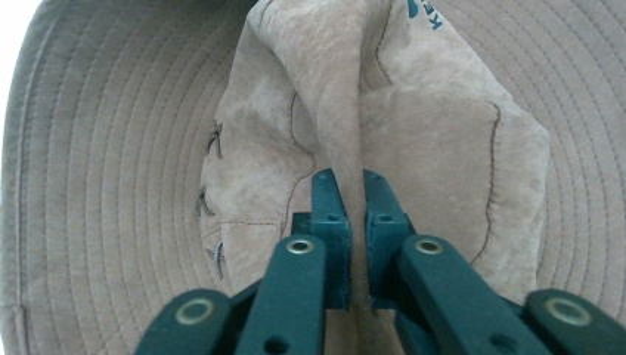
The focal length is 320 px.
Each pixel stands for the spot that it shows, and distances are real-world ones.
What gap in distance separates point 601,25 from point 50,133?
0.949 feet

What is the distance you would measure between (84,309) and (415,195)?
0.176m

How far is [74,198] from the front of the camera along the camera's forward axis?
170 millimetres

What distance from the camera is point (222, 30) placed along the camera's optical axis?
0.181 m

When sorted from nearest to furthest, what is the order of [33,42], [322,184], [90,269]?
[322,184], [33,42], [90,269]

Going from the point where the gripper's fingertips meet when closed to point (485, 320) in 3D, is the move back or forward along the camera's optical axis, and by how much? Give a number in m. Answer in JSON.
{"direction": "back", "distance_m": 0.062}

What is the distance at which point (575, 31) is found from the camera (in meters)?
0.172

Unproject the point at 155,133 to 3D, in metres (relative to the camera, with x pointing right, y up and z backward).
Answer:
(-0.091, 0.025, -0.184)

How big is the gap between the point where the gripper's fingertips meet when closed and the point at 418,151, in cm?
5.0

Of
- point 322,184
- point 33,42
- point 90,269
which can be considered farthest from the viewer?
point 90,269

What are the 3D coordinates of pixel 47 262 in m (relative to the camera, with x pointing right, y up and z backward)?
(-0.134, -0.043, -0.160)

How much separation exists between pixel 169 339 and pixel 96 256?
15.2 cm

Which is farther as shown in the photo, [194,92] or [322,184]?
[194,92]

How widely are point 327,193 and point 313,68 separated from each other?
4.0 cm

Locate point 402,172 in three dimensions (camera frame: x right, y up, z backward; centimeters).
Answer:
(3.9, 0.2, -14.2)

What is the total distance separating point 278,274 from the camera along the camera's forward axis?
0.065 metres

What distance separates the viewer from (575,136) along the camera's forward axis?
17.8 cm

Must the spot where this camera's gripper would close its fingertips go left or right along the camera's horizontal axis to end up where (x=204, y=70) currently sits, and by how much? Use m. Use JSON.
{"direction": "left", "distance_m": 0.073}

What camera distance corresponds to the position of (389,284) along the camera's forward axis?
0.082 m

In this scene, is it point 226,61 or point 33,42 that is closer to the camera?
point 33,42

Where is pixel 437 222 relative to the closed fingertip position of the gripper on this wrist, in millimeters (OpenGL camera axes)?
(43, -12, -22)

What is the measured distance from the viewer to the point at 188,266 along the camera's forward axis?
187 millimetres

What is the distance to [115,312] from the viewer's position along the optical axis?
17.0cm

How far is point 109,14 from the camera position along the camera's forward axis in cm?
15.0

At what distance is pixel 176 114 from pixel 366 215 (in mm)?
146

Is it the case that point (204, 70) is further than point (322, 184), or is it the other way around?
point (204, 70)

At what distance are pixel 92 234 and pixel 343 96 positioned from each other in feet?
0.521
